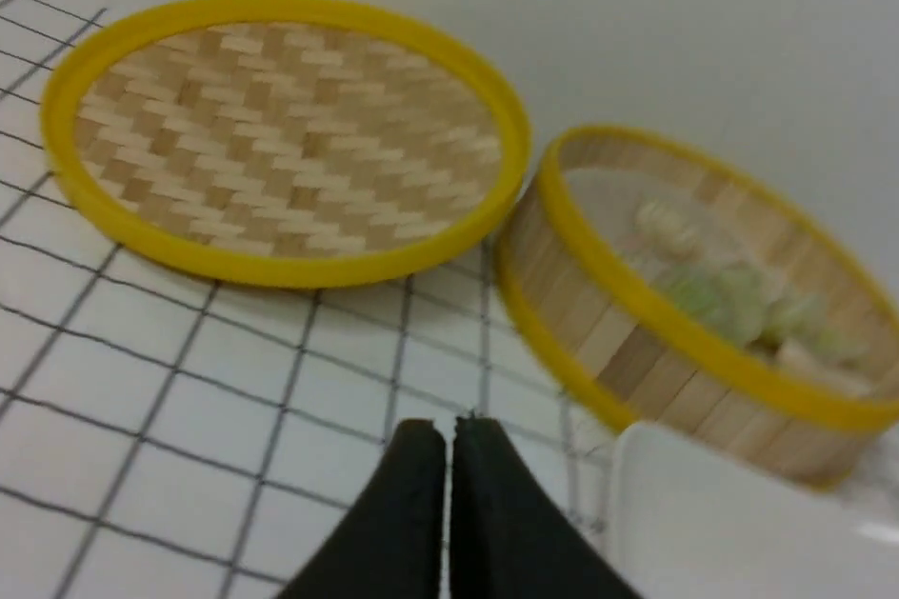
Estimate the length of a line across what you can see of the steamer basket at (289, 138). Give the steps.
Actual size ≈ 24.8 cm
Opposite edges: (46, 141), (527, 141)
Size in pixels = 527 - 46 = 481 px
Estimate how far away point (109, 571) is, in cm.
27.0
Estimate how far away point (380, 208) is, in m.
0.452
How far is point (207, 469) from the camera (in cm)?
31.8
